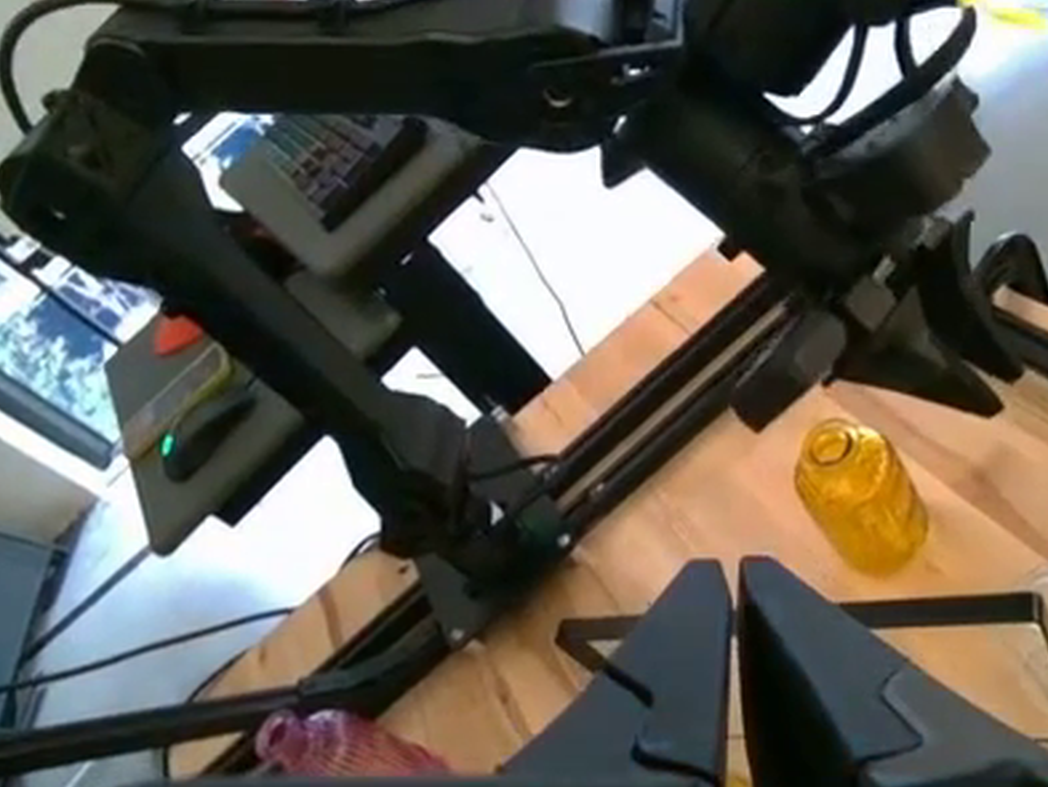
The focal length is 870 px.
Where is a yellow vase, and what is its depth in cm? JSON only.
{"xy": [857, 494], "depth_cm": 48.3}
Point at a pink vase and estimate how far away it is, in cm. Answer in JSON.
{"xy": [329, 742], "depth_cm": 54.2}
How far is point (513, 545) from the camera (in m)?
0.660
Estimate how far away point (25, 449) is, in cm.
313.7
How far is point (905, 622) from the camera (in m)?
0.309
